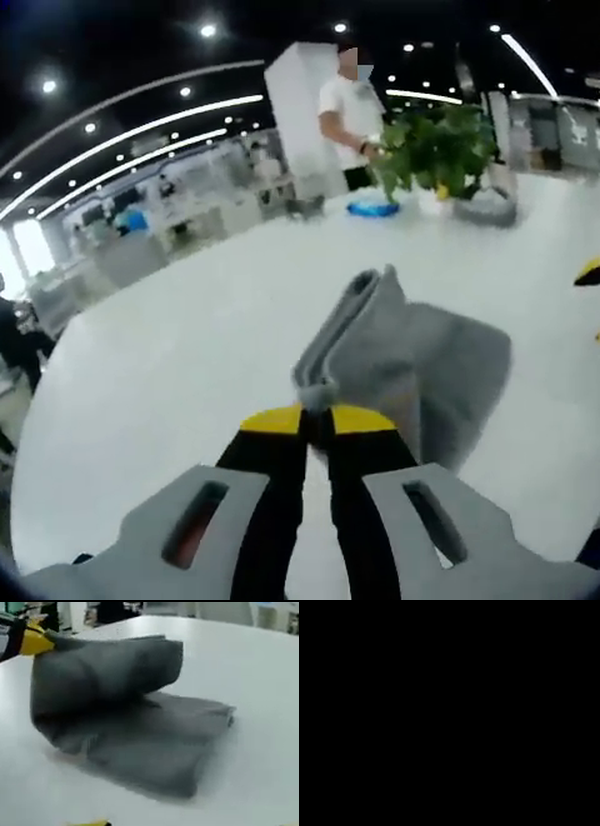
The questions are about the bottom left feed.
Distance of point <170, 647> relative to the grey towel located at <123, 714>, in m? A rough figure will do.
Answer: About 0.11 m
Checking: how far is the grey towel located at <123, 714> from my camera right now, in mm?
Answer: About 330 mm
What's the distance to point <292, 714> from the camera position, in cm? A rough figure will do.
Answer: About 34 cm
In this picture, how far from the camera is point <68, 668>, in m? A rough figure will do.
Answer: About 0.29 m
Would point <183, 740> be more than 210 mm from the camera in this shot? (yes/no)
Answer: Yes
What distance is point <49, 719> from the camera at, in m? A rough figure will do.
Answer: About 0.31 m
